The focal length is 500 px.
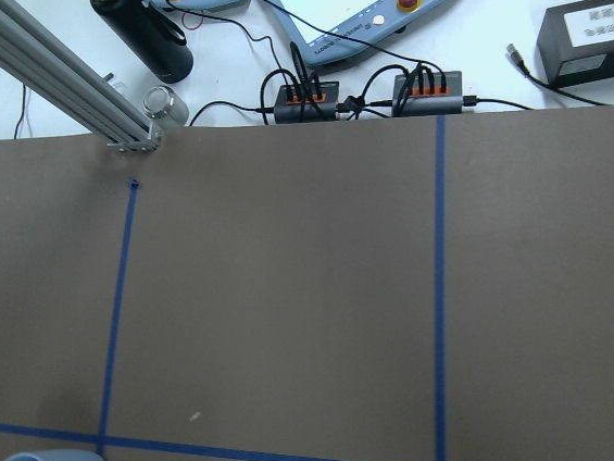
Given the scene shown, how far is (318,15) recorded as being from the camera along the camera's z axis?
782 mm

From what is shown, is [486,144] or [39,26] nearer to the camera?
[39,26]

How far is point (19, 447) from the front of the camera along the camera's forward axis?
0.62 metres

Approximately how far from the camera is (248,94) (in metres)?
0.80

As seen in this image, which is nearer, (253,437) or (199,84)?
(253,437)

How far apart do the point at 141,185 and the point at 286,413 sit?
0.35 metres

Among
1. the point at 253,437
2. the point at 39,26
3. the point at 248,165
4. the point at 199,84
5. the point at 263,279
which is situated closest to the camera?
the point at 39,26

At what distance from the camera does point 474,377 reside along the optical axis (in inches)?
20.32

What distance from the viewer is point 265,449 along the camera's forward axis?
1.795 feet

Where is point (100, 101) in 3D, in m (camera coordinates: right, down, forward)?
(-0.233, -0.145, 0.570)

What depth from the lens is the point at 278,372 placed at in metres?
0.57

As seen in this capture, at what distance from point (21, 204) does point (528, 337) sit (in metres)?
0.69

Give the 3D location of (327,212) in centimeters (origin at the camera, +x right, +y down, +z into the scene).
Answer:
(2.5, -2.2, 60.5)

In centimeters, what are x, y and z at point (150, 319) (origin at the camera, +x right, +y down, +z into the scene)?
(-19.4, 11.0, 62.3)

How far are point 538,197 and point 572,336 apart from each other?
0.495 ft

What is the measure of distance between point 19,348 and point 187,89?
46.2 cm

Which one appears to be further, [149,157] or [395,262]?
[149,157]

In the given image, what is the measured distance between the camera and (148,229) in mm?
658

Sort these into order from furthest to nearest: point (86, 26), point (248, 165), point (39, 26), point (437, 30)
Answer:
point (86, 26)
point (437, 30)
point (248, 165)
point (39, 26)

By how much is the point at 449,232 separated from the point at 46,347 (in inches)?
20.72

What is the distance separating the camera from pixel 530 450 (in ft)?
1.59

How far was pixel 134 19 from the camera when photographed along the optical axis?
712 mm

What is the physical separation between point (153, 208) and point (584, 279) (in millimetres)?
517
